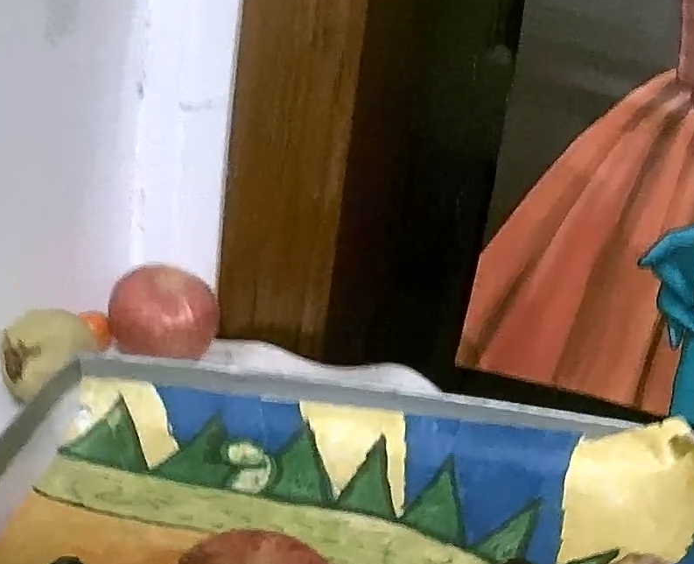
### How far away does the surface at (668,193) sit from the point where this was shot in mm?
572

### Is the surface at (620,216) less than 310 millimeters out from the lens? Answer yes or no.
No

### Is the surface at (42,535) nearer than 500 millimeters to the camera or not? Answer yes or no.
Yes

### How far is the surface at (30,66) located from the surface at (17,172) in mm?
57

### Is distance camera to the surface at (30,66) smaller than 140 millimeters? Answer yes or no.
No

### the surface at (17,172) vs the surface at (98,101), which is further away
surface at (98,101)

